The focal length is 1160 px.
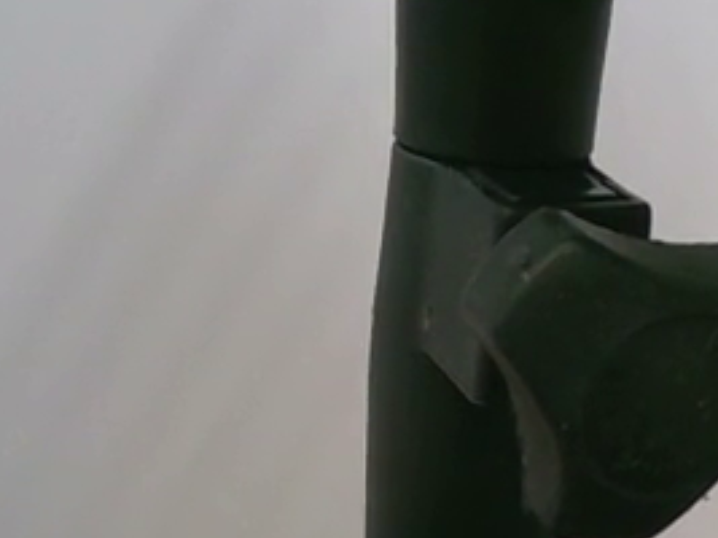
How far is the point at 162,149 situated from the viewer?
62.0 cm

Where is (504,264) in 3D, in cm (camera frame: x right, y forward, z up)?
(1.2, 9.3, 0.0)

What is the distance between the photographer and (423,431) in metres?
0.111

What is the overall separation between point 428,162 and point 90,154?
554 mm

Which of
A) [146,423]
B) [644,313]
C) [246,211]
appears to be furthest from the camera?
[146,423]

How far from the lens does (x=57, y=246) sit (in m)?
0.663

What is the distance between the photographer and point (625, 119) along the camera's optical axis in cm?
52.0

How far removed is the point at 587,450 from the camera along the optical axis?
3.62 inches

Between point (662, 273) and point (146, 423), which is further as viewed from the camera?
point (146, 423)

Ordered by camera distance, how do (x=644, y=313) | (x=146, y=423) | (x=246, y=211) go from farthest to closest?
(x=146, y=423), (x=246, y=211), (x=644, y=313)

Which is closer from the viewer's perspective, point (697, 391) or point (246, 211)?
point (697, 391)

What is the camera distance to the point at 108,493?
0.699m

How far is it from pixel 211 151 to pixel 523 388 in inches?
20.80

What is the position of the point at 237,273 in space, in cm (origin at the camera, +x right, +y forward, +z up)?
(-6.0, 62.3, -0.4)

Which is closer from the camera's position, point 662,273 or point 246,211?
point 662,273

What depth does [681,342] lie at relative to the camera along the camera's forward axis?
0.299 feet

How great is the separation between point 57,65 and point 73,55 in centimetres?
1.2

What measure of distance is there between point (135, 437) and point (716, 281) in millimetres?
616

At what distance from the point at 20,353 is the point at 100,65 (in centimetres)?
18.0

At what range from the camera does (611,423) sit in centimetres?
9.2

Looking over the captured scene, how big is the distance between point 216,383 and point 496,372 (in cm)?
55.8

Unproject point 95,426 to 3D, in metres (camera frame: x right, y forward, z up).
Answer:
(-0.149, 0.688, -0.092)

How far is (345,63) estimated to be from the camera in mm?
566
